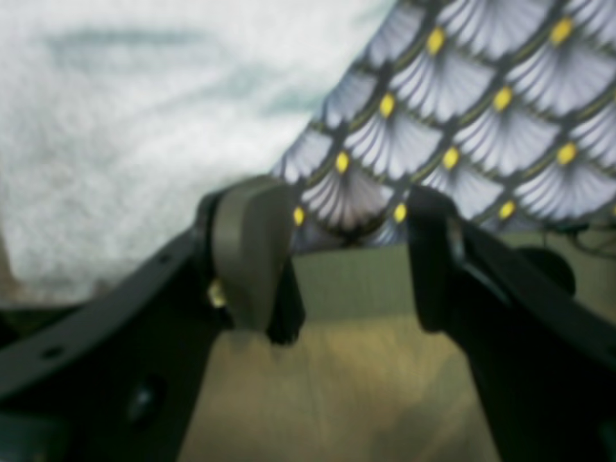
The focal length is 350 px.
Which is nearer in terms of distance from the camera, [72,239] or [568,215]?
[568,215]

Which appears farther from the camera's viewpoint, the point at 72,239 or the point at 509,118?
the point at 72,239

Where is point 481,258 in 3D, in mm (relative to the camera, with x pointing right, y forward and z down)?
(38, 73, 6)

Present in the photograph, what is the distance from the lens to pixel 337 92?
11.8cm

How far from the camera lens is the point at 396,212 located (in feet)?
0.411

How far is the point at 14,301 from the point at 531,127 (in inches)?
8.85

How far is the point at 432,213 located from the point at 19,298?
0.184 metres

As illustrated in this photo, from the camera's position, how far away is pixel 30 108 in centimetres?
13.9

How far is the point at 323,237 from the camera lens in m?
0.133

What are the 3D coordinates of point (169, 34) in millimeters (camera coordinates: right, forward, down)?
(-46, 122, -66)

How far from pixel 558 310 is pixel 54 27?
17.1 cm

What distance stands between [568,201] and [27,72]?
0.199 metres

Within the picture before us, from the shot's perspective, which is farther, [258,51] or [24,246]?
[24,246]

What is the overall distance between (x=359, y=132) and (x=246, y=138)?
4.0cm

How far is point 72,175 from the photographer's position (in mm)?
145

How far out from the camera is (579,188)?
11.3 cm

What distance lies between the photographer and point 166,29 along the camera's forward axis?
12.1 cm

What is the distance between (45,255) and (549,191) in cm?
20.0

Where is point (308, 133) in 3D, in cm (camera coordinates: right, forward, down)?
(0.0, 12.3, -3.4)

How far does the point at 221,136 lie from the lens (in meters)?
0.130

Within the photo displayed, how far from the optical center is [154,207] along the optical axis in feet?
0.468
